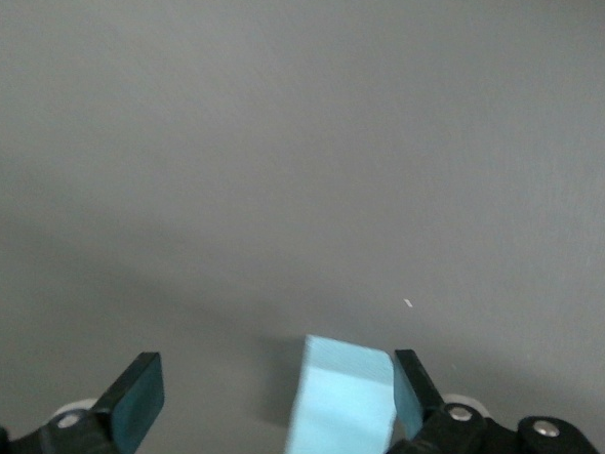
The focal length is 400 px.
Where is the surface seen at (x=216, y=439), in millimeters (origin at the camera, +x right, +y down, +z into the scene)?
(-67, 166, 309)

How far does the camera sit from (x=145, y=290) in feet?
1.000

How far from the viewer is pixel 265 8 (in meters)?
0.286

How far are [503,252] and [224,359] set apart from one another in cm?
22.2

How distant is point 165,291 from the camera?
30.4 cm

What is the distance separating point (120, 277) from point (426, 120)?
257 mm

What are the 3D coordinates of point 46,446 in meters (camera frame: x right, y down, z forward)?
(-0.063, 0.054, 0.098)

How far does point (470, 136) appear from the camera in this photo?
0.924 feet

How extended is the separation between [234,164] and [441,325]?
0.193 meters

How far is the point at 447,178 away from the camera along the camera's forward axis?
0.933 feet

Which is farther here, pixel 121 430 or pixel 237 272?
pixel 237 272

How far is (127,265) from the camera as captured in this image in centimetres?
30.5

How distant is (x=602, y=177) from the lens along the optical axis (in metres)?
0.276

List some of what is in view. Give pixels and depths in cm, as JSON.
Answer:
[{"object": "blue block", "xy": [340, 403], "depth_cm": 28.6}]

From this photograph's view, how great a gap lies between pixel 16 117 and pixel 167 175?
0.128 metres

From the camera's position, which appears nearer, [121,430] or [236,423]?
[121,430]

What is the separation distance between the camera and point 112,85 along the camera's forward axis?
0.298m

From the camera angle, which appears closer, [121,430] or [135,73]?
[121,430]
